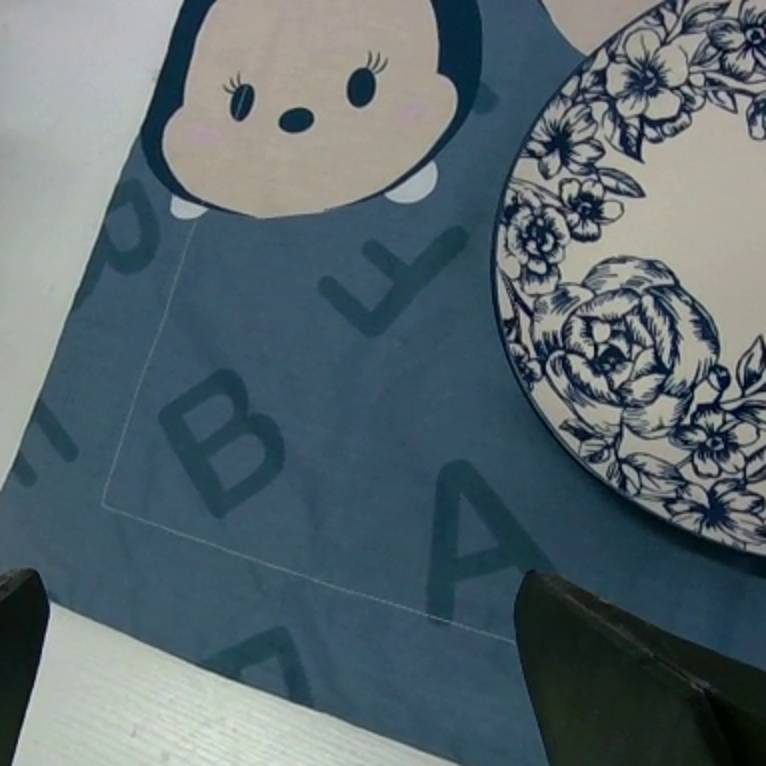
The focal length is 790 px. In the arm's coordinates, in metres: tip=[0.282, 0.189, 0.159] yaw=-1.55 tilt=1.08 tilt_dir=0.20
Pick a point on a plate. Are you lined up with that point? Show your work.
Plate: at (703, 301)
Going straight down, the gripper lands at: (413, 610)
Error right in the image ≈ 0.106 m
Error up in the image ≈ 0.106 m
Image right, in the arm's axes = (cos(yaw), sin(yaw)) = (cos(-1.55), sin(-1.55)) = (0.021, -1.000)
Image up, in the arm's axes = (-sin(yaw), cos(yaw)) = (1.000, 0.021)
Move = error right × image right + error up × image up = 0.106 × (0.021, -1.000) + 0.106 × (1.000, 0.021) = (0.108, -0.104) m
Goal = tip + move = (0.282, 0.189) + (0.108, -0.104) = (0.390, 0.085) m
Distance to move = √(0.108² + (-0.104)²) = 0.150 m
Lined up (within 0.02 m)? 0.150 ≥ 0.02, so no
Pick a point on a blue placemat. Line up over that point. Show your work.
Blue placemat: at (303, 441)
Going straight down, the gripper lands at: (413, 610)
Error right in the image ≈ -0.043 m
Error up in the image ≈ 0.069 m
Image right, in the arm's axes = (cos(yaw), sin(yaw)) = (cos(-1.55), sin(-1.55)) = (0.021, -1.000)
Image up, in the arm's axes = (-sin(yaw), cos(yaw)) = (1.000, 0.021)
Move = error right × image right + error up × image up = -0.043 × (0.021, -1.000) + 0.069 × (1.000, 0.021) = (0.068, 0.044) m
Goal = tip + move = (0.282, 0.189) + (0.068, 0.044) = (0.350, 0.233) m
Distance to move = √(0.068² + 0.044²) = 0.081 m
Lined up before the move (within 0.02 m)? 0.081 ≥ 0.02, so no
